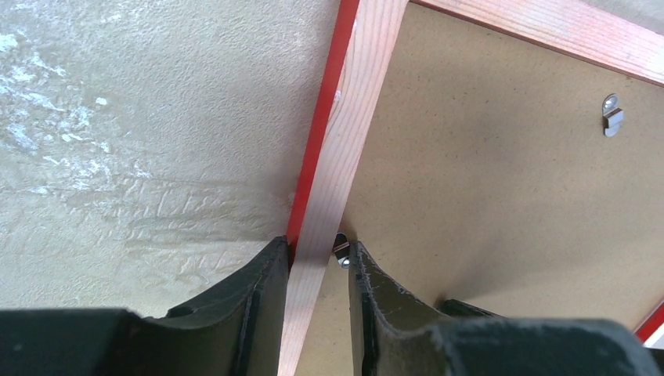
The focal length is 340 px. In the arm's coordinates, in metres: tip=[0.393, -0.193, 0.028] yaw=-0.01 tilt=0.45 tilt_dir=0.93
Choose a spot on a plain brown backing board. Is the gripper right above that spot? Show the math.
Plain brown backing board: at (506, 204)
Spot straight below the gripper: (314, 234)
Error right in the picture ≈ 0.096 m
Error up in the picture ≈ 0.009 m
Picture right, in the arm's axes = (cos(yaw), sin(yaw)) = (cos(-0.01), sin(-0.01)) = (1.000, -0.010)
Picture up, in the arm's axes = (-sin(yaw), cos(yaw)) = (0.010, 1.000)
Move = error right × picture right + error up × picture up = 0.096 × (1.000, -0.010) + 0.009 × (0.010, 1.000) = (0.096, 0.008) m
Target = tip + move = (0.393, -0.193) + (0.096, 0.008) = (0.489, -0.185) m
Distance to move = √(0.096² + 0.008²) = 0.096 m
Lined up (within 0.02 m)? 0.096 ≥ 0.02, so no
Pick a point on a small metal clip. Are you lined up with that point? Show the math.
Small metal clip: at (611, 113)
Spot straight below the gripper: (314, 234)
Error right in the picture ≈ 0.140 m
Error up in the picture ≈ 0.052 m
Picture right, in the arm's axes = (cos(yaw), sin(yaw)) = (cos(-0.01), sin(-0.01)) = (1.000, -0.010)
Picture up, in the arm's axes = (-sin(yaw), cos(yaw)) = (0.010, 1.000)
Move = error right × picture right + error up × picture up = 0.140 × (1.000, -0.010) + 0.052 × (0.010, 1.000) = (0.141, 0.051) m
Target = tip + move = (0.393, -0.193) + (0.141, 0.051) = (0.534, -0.142) m
Distance to move = √(0.141² + 0.051²) = 0.150 m
Lined up (within 0.02 m)? 0.150 ≥ 0.02, so no
